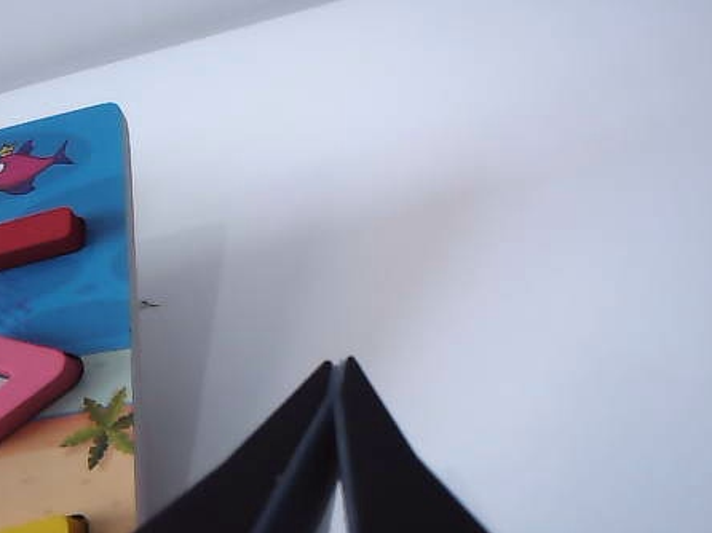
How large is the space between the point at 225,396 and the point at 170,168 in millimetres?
169

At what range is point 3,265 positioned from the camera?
0.728ft

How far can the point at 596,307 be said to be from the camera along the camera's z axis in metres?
0.226

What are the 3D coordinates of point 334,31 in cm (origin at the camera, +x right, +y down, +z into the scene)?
(-1.3, -14.8, 45.5)

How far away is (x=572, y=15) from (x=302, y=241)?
207 mm

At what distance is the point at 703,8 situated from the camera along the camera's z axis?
1.153 ft

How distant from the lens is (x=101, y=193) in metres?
0.233

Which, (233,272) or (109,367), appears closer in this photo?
(109,367)

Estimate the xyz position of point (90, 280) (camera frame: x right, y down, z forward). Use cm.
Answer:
(-7.8, 0.4, 21.7)

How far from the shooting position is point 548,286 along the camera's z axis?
0.238 meters

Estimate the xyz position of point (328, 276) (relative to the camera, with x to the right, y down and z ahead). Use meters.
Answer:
(-0.010, 0.004, 0.272)

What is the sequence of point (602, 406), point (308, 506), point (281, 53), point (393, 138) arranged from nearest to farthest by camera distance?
point (308, 506) < point (602, 406) < point (393, 138) < point (281, 53)

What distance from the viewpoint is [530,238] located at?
258 mm

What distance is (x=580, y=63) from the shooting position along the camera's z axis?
343 millimetres

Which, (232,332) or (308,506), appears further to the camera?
(232,332)

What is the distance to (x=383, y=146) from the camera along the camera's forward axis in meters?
0.334

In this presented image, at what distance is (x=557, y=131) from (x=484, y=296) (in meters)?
0.101

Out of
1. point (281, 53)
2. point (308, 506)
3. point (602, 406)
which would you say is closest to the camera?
point (308, 506)

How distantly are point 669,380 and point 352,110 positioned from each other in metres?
0.222

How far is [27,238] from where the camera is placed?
0.219m

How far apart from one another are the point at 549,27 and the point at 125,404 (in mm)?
295

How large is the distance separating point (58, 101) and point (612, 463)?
427 millimetres
